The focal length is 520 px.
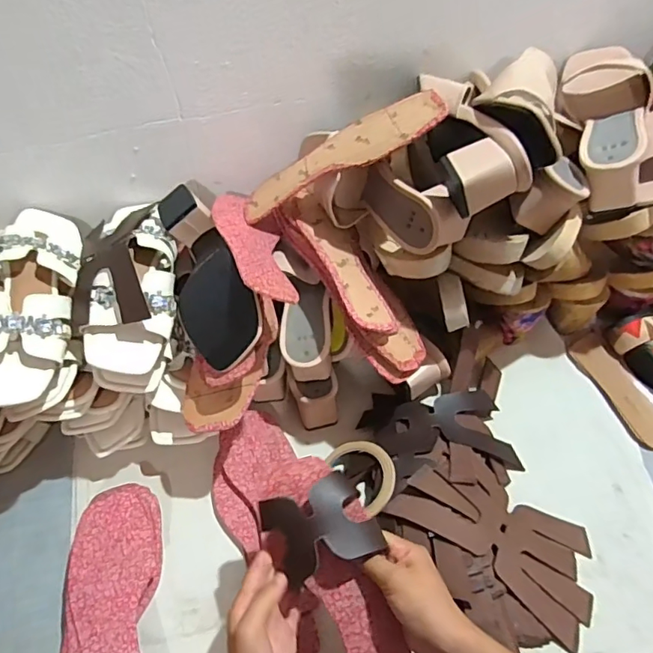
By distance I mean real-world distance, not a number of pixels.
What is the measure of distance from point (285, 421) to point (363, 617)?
0.914ft

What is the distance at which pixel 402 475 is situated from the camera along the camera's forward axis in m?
0.557

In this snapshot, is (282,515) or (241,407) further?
(241,407)

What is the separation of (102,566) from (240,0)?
23.23 inches

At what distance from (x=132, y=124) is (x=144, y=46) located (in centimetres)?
8.6

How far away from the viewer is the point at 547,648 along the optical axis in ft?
1.625

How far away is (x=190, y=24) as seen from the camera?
1.763ft

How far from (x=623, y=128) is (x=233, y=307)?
0.439 meters

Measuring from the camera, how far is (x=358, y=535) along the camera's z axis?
16.70 inches

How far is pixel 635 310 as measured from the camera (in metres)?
0.714

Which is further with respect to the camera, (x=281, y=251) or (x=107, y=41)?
(x=281, y=251)

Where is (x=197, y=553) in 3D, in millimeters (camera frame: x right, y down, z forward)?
(-144, 252, 549)

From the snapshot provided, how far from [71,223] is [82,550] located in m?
0.386

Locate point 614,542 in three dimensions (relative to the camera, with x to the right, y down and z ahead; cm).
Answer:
(30.6, 23.4, 56.3)

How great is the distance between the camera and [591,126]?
1.951 feet

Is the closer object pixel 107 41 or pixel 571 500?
pixel 107 41

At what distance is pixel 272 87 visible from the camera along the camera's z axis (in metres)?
0.607

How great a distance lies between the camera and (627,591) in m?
0.530

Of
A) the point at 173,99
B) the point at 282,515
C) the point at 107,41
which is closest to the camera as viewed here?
the point at 282,515

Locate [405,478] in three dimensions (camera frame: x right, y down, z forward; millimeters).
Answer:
(83, 164, 551)

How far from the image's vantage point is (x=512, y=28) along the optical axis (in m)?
0.645

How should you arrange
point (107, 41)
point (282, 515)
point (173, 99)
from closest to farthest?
point (282, 515) < point (107, 41) < point (173, 99)

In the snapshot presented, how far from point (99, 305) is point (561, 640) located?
0.562 m
